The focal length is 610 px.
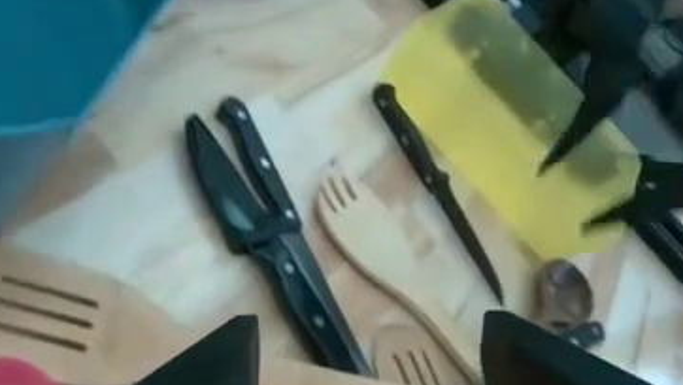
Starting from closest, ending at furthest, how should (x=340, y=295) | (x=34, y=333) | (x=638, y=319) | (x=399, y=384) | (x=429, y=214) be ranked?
(x=34, y=333) → (x=399, y=384) → (x=340, y=295) → (x=429, y=214) → (x=638, y=319)

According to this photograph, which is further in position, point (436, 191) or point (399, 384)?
point (436, 191)

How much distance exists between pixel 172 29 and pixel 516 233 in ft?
1.123

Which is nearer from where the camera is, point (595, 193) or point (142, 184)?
point (142, 184)

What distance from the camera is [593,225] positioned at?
541 millimetres

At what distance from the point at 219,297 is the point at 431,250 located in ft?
0.639

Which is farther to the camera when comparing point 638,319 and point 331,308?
point 638,319

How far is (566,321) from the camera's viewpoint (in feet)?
1.682

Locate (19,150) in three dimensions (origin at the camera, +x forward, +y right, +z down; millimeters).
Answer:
(202, -108, -14)

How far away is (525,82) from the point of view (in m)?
0.672

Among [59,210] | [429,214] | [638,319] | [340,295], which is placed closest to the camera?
[59,210]

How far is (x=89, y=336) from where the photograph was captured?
289 millimetres

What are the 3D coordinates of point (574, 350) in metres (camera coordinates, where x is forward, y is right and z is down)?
(0.090, 0.034, 0.023)

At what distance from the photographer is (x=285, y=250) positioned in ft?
1.232

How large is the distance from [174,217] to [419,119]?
0.916 ft

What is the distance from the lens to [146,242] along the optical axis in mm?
337

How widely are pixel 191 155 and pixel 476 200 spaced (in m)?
0.278

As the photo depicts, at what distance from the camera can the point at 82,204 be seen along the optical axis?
1.072ft

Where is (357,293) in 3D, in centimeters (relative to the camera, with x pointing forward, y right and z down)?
(40.9, 1.0, 6.8)

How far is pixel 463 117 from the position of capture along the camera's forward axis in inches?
21.46

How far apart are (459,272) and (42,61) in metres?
0.329

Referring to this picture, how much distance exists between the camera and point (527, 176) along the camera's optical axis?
0.536 m

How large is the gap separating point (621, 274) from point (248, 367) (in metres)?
0.634
